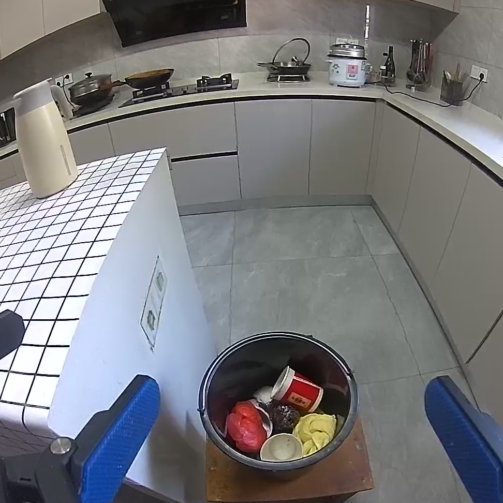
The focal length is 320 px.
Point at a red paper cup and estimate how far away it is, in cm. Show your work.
Pixel: (301, 390)
Opposite edges: (290, 405), (306, 378)
Apparent size = √((306 − 290)² + (405 − 378)²) = 31 px
Physical size ≈ 5.6 cm
Depth = focal length × physical size ÷ apparent size = 320 × 5.6 ÷ 31 = 57.8 cm
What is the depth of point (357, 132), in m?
1.717
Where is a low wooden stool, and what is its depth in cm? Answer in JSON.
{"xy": [290, 485], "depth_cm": 54.8}
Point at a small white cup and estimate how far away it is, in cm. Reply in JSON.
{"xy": [281, 447], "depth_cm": 49.2}
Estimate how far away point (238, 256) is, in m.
1.715
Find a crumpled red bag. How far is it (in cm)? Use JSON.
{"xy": [247, 427], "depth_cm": 50.3}
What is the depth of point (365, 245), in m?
1.797
